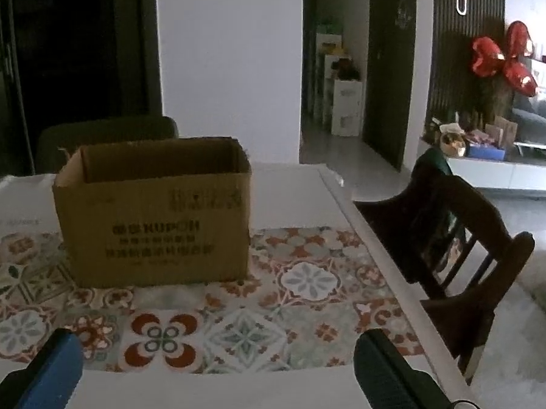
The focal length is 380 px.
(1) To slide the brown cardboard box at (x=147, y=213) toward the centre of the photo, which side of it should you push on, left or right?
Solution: left
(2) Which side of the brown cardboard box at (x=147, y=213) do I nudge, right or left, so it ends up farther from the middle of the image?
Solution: right
